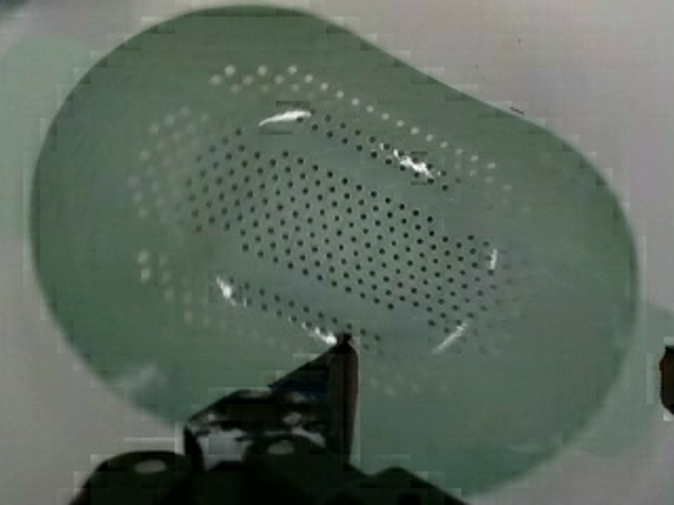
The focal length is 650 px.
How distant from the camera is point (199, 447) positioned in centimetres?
10.8

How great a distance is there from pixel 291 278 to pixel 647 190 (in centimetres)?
17.1

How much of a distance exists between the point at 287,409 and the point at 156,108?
0.706 ft

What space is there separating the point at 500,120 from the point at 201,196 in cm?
14.1

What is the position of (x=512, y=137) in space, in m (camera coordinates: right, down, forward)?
(0.080, -0.053, 0.292)

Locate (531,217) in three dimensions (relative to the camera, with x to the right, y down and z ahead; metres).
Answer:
(0.089, -0.016, 0.293)

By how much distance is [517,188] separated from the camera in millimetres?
293

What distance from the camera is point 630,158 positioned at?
29.8 centimetres

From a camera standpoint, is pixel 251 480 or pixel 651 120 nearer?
pixel 251 480

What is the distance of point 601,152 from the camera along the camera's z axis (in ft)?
0.982

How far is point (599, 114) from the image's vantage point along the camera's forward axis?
0.983 feet

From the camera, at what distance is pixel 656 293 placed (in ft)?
0.974

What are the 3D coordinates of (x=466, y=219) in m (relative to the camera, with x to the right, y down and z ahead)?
(0.060, -0.015, 0.295)

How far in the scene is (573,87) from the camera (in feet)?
0.988

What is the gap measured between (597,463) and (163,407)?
205 mm

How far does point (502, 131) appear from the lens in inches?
11.52

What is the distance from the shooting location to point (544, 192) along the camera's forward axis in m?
0.292

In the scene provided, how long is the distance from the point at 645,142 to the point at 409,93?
11.3 centimetres
